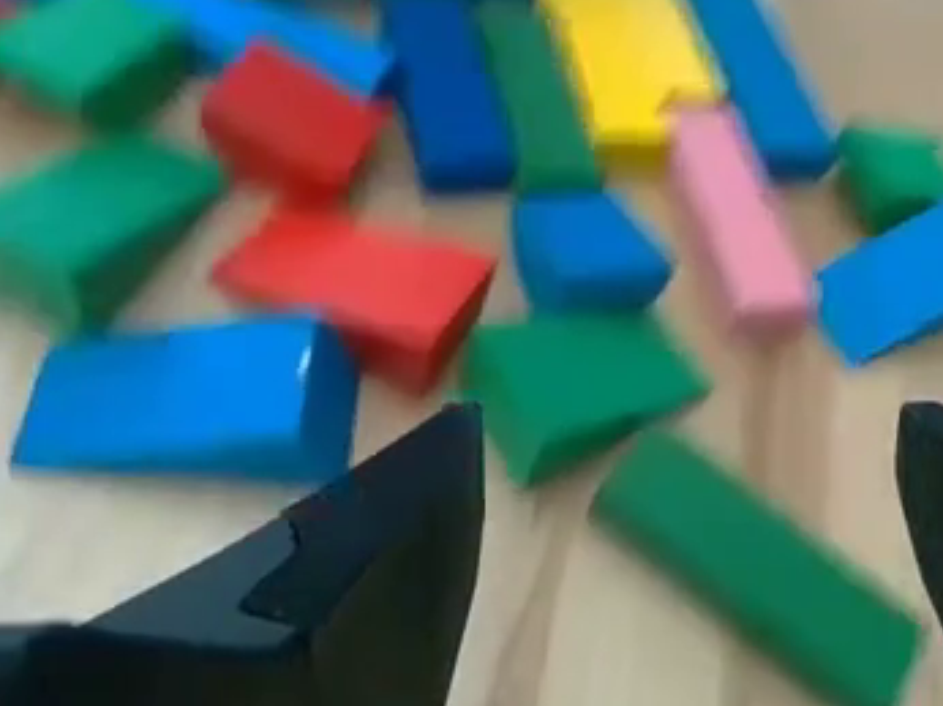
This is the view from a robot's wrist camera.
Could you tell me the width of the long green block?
Around 0.025 m.
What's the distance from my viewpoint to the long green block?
Around 0.183 m.
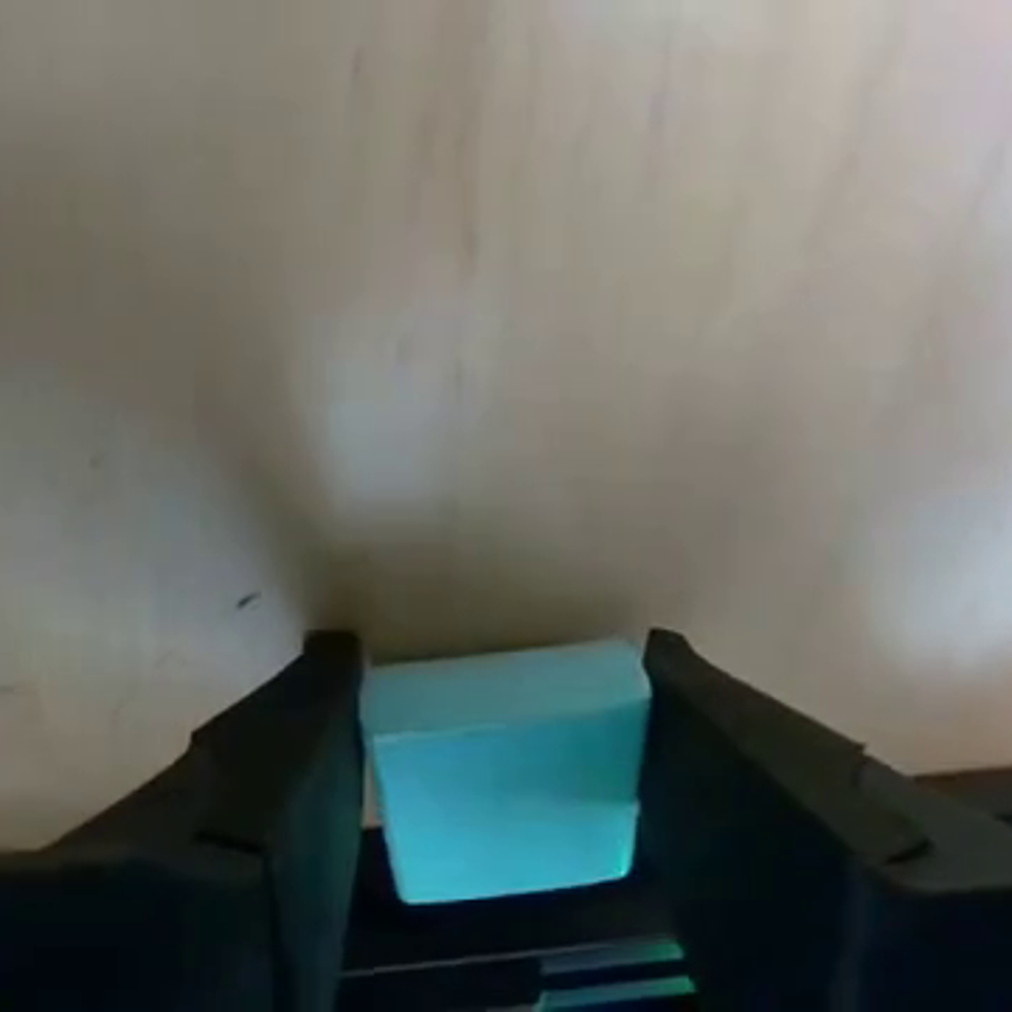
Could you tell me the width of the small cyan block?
Around 0.028 m.
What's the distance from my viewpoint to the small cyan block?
Around 0.094 m.
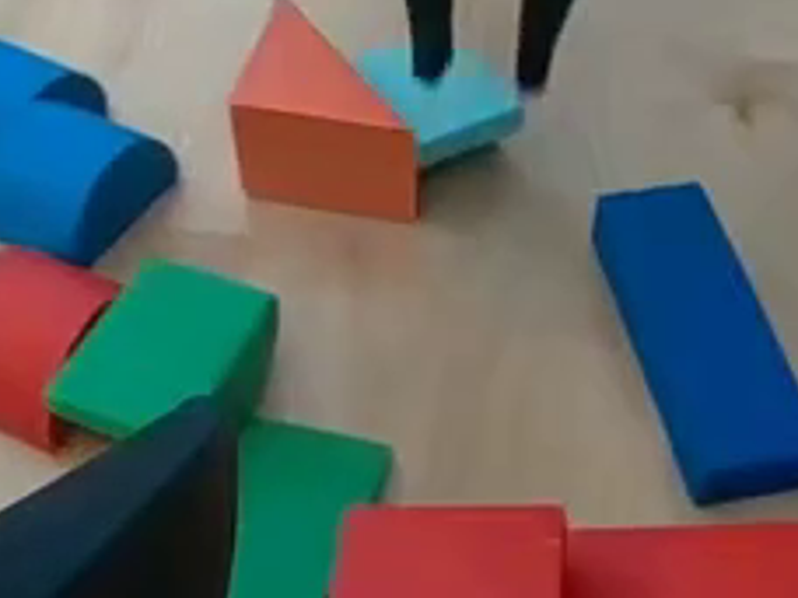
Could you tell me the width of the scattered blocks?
Around 0.027 m.
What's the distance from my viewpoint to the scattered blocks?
Around 0.226 m.
